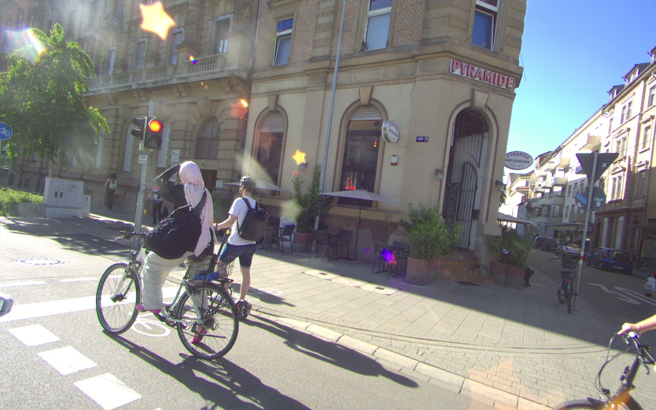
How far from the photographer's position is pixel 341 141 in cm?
1149

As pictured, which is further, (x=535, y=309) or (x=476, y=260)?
(x=476, y=260)

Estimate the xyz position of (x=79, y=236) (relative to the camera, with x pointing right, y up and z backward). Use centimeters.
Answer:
(-704, -60, -951)

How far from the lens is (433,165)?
9764 mm

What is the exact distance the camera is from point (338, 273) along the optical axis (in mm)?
8448

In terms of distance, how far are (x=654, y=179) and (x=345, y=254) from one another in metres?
27.1

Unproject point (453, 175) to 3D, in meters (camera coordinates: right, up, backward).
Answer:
(4.38, 1.33, -11.90)

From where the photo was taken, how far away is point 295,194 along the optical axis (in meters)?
12.2

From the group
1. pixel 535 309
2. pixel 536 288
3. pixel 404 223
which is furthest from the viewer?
pixel 536 288

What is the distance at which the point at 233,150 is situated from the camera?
14.1m

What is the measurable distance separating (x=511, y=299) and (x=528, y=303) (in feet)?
1.16

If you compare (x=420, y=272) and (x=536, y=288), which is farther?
(x=536, y=288)

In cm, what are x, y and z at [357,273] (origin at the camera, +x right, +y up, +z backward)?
(71, -147, -868)

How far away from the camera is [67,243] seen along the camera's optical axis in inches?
330

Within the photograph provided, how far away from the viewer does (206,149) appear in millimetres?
15682

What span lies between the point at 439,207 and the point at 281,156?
8241mm

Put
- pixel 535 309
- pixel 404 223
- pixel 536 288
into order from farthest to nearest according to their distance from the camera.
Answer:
1. pixel 536 288
2. pixel 404 223
3. pixel 535 309

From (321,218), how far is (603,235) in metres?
33.9

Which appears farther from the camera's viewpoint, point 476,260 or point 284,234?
point 284,234

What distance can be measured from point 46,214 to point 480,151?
15726mm

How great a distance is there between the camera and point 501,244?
397 inches

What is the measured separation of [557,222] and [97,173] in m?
54.4

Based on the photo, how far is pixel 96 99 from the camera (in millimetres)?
20629
